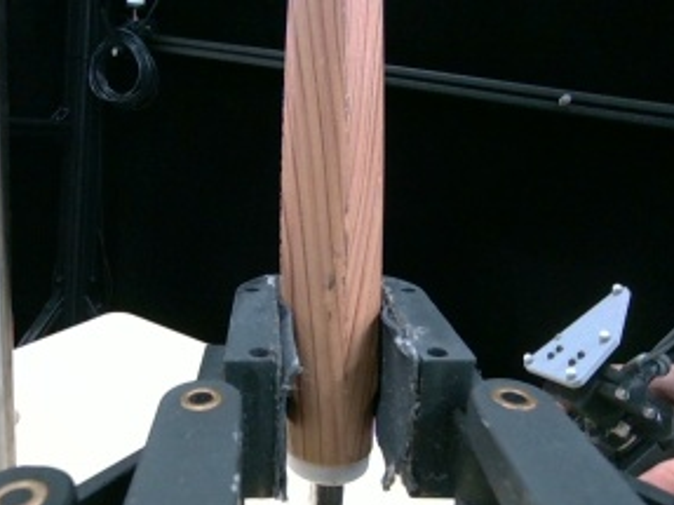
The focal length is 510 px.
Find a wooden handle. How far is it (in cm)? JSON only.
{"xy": [334, 55], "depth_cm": 8.8}
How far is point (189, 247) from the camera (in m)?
1.283
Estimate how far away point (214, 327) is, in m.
1.303
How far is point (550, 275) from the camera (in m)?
0.969
